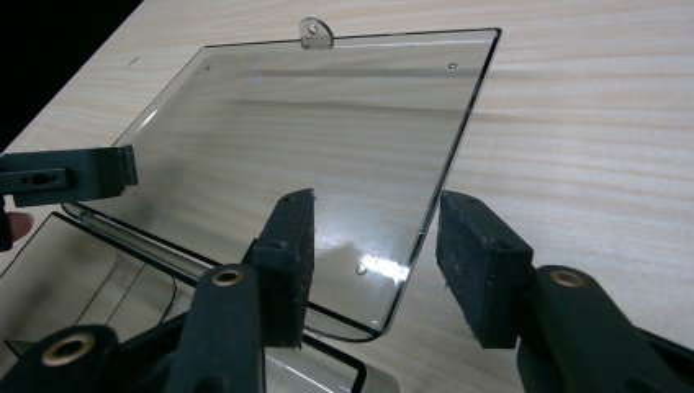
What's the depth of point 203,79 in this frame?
28.1 cm

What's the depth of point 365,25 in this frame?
23.4 cm

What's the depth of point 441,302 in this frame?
12.7 cm

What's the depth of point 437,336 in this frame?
12.1 cm

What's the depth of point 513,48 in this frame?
17.5 cm

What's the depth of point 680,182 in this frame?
11.7 cm

